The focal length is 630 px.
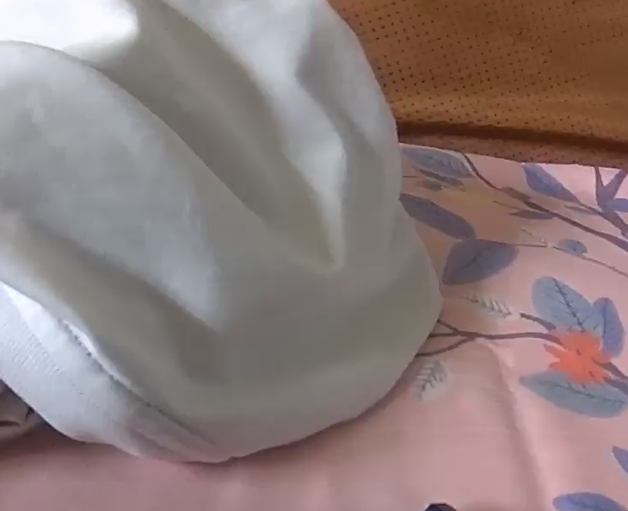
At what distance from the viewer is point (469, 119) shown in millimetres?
395

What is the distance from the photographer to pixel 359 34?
37.4 centimetres

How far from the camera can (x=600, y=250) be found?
0.790 ft

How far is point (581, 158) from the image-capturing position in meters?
0.356

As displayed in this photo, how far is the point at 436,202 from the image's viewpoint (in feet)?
0.881
